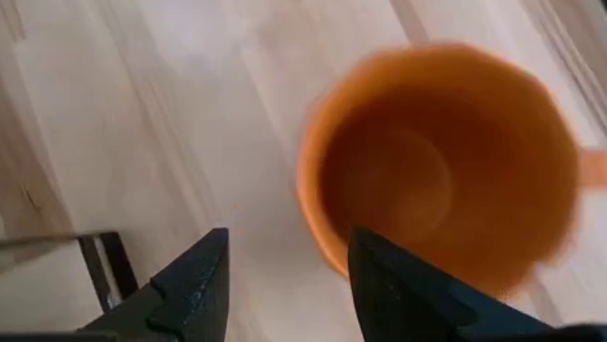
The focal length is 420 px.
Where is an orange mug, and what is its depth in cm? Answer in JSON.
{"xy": [444, 163], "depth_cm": 21.4}
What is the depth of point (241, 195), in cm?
23.9
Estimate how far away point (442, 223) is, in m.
0.21
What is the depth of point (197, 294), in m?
0.07
